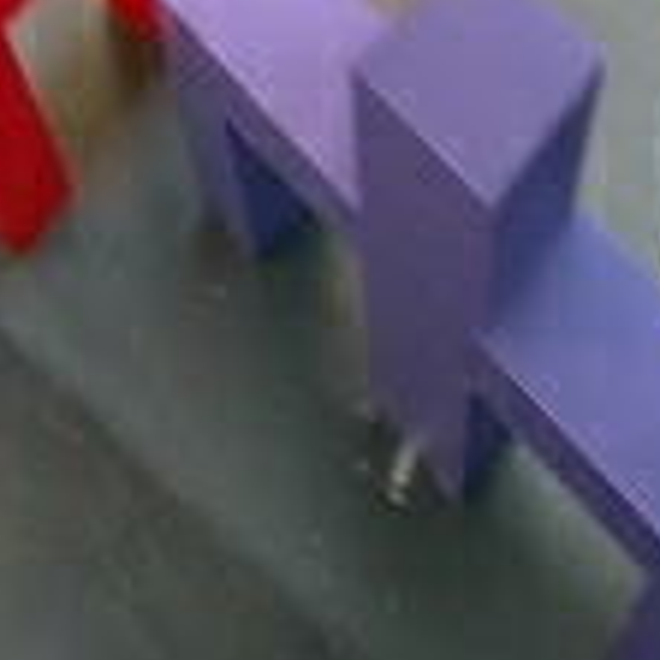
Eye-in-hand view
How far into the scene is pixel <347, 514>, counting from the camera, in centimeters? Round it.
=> 23 cm
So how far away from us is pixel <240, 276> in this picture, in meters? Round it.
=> 0.25 m
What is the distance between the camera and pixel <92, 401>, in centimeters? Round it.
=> 24 cm
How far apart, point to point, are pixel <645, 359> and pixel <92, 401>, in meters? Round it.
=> 0.14 m
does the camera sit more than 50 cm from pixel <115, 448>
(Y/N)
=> N
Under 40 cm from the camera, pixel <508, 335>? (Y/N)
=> Y
